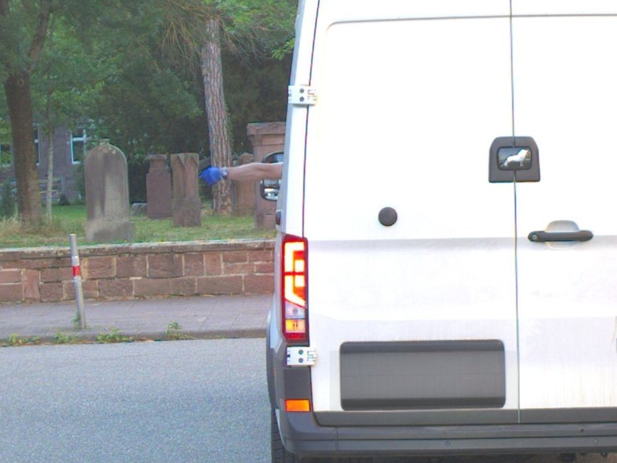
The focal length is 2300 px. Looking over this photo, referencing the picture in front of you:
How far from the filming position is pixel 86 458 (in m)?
12.6

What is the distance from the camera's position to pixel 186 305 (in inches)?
970

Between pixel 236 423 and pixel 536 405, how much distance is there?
18.2 ft

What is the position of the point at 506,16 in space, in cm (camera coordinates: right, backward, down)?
(78, -907, -84)

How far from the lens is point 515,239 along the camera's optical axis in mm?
9059

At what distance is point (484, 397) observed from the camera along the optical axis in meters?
9.03

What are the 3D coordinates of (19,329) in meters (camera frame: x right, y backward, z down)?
(-2.89, -22.97, 0.98)

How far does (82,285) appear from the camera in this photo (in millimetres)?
25626

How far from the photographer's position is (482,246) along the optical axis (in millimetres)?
9081

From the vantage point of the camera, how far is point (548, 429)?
9.04 meters

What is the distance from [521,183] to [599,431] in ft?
3.33

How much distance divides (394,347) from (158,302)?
16302 millimetres

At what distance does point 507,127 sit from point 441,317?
0.79 meters

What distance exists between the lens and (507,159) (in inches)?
357

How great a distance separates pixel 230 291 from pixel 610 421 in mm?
16623

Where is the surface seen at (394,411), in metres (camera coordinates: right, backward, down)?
(0.34, -9.07, 0.70)

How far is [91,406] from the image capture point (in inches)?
606
